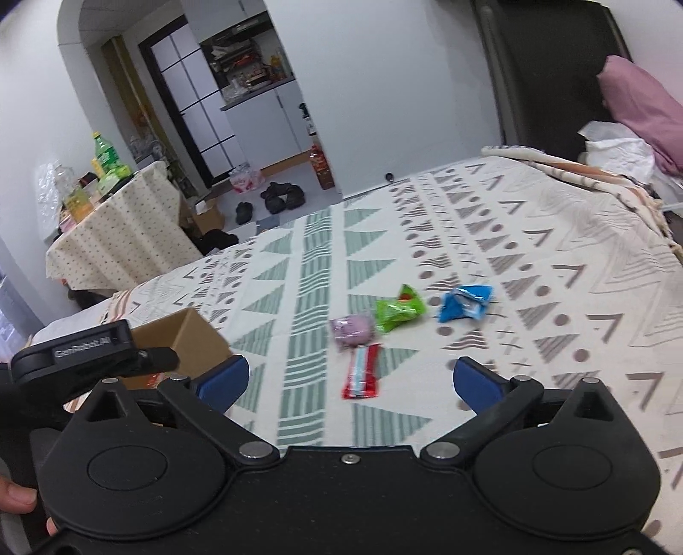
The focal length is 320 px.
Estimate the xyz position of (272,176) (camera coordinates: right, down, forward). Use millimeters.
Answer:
(-674, -899, 2605)

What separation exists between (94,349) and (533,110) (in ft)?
2.36

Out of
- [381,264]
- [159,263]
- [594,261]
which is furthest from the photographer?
[159,263]

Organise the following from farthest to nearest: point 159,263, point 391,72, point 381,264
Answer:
point 391,72
point 159,263
point 381,264

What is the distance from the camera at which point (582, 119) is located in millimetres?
461

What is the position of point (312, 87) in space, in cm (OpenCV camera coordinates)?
(-17.2, -88.4, 125.8)

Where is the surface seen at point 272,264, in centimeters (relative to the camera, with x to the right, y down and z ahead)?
(-14.1, -3.0, 57.0)

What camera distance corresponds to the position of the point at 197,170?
10.033 feet

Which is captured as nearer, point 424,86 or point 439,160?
point 424,86

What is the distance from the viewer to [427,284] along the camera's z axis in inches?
15.11

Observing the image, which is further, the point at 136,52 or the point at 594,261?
the point at 136,52

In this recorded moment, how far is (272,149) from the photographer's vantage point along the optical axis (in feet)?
8.43

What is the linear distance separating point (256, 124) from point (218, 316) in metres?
2.43

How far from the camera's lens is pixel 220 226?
6.666ft

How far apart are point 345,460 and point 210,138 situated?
3500 mm

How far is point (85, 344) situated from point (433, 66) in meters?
1.59

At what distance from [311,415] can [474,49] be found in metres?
1.62

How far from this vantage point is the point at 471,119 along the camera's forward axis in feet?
4.48

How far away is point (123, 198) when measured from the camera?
0.77 metres

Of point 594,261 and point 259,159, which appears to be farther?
point 259,159

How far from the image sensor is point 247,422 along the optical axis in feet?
1.01

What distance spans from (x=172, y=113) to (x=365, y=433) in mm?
3527

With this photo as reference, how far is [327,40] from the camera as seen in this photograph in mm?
1117
